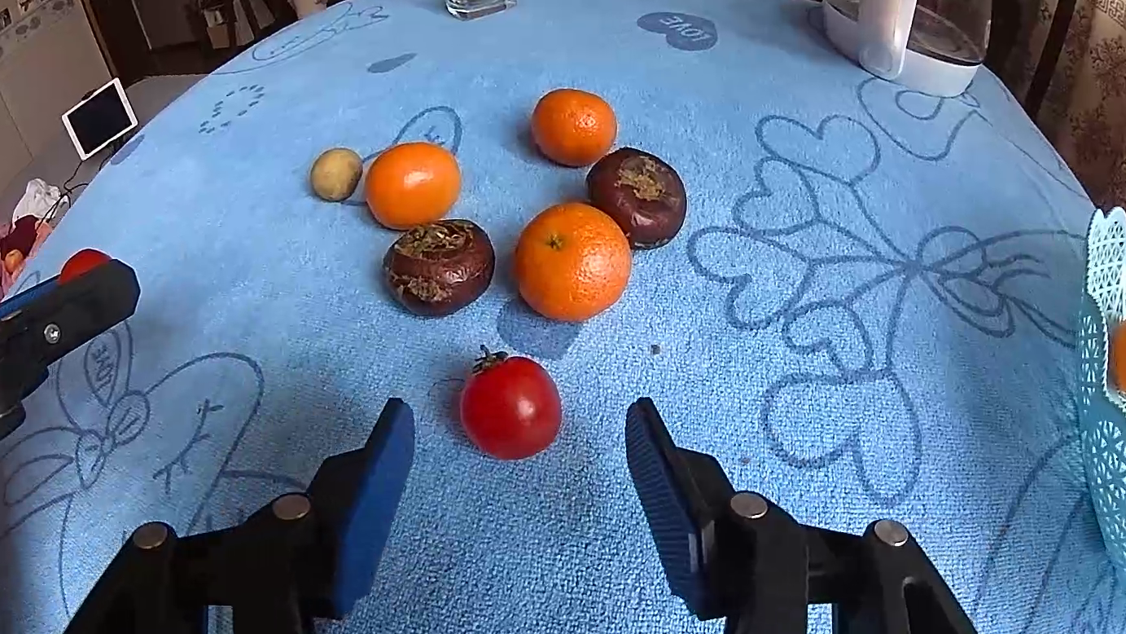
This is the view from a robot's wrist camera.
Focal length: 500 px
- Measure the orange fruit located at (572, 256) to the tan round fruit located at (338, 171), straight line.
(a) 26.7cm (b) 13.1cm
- b
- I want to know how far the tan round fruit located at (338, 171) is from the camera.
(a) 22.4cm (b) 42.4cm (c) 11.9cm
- a
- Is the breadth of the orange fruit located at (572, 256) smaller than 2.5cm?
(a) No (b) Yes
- a
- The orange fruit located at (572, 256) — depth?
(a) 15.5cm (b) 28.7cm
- a
